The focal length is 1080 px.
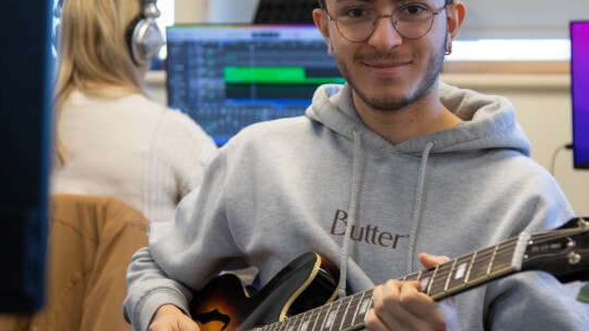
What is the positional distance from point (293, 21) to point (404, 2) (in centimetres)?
144

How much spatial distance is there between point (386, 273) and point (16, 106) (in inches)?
33.7

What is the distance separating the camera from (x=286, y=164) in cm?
148

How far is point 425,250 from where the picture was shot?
1338mm

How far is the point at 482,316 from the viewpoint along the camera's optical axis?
1.29 meters

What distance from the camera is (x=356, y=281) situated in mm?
1358

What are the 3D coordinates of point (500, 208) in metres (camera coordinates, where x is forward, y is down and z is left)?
(1.32, 0.05, -0.25)

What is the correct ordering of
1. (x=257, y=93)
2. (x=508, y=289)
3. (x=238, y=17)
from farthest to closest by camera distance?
(x=238, y=17) → (x=257, y=93) → (x=508, y=289)

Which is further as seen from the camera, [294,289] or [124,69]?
[124,69]

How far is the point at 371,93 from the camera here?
1.40m

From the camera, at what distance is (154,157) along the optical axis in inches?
83.5

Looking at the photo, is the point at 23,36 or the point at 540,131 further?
the point at 540,131

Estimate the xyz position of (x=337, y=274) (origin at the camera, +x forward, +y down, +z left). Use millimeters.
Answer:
(1354, 136, -54)

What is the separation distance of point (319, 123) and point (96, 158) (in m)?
0.70

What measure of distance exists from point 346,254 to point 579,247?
0.40 meters

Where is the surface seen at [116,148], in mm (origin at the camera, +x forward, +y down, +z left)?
(2095, -33, 345)

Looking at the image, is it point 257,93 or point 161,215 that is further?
point 257,93

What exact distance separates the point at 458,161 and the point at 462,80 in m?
1.44

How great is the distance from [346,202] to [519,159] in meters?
0.23

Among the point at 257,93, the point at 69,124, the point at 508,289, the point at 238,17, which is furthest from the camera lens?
the point at 238,17

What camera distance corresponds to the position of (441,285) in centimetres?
112

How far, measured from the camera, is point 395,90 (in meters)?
1.38

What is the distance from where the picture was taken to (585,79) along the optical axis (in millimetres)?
2264
